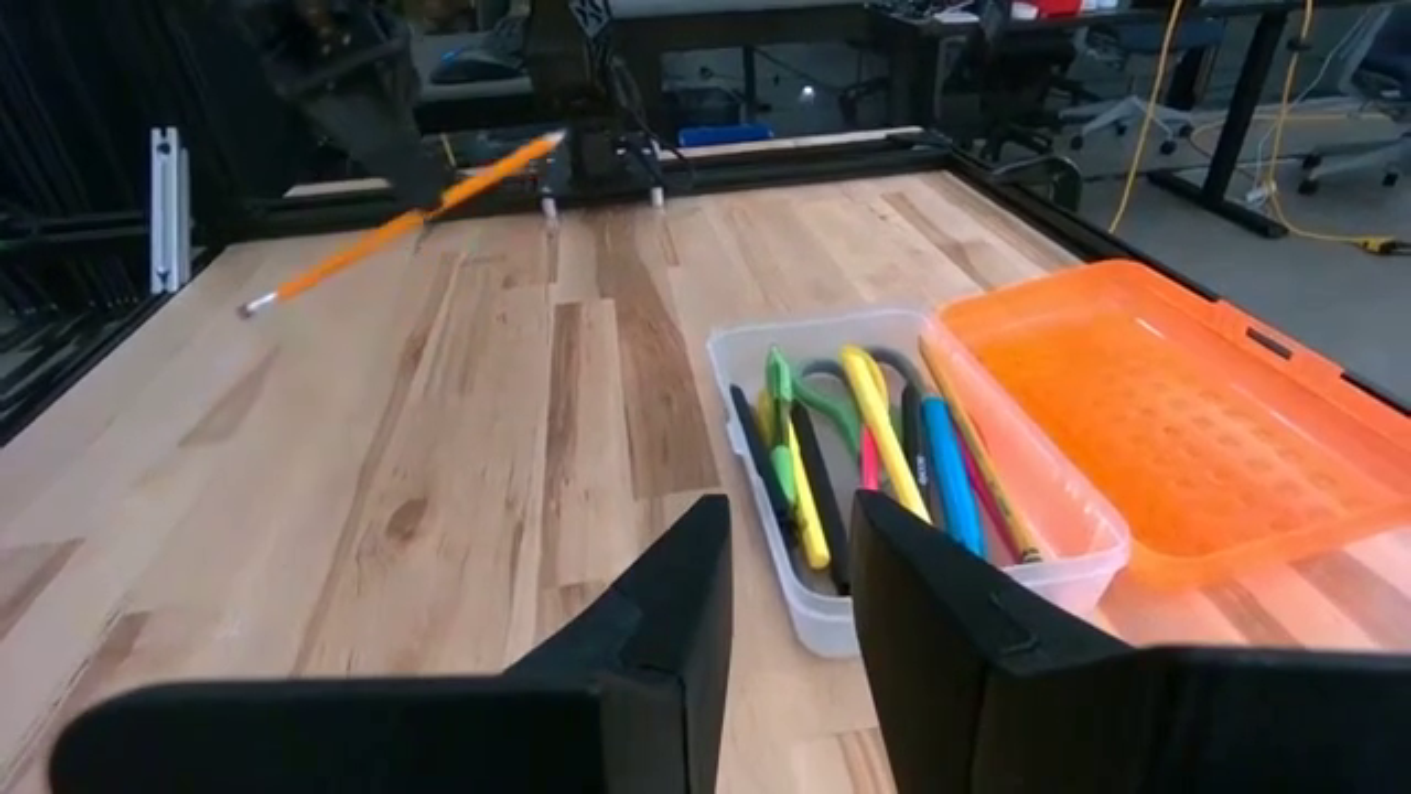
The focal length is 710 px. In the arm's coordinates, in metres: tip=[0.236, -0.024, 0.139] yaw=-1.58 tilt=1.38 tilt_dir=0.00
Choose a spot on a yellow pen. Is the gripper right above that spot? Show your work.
Yellow pen: at (860, 367)
Spot straight below the gripper: below the image
Offset right in the image: about 0.056 m
Offset up in the image: about 0.244 m
Image right, in the arm's axes = (cos(yaw), sin(yaw)) = (cos(-1.58), sin(-1.58)) = (-0.009, -1.000)
Image up, in the arm's axes = (-sin(yaw), cos(yaw)) = (1.000, -0.009)
Move = offset right * image right + offset up * image up = 0.056 * (-0.009, -1.000) + 0.244 * (1.000, -0.009) = (0.243, -0.058) m
Target = tip + move = (0.236, -0.024) + (0.243, -0.058) = (0.479, -0.082) m
Length of the move = sqrt(0.243^2 + (-0.058)^2) = 0.250 m
Lined up (within 0.02 m)? 0.250 >= 0.02, so no
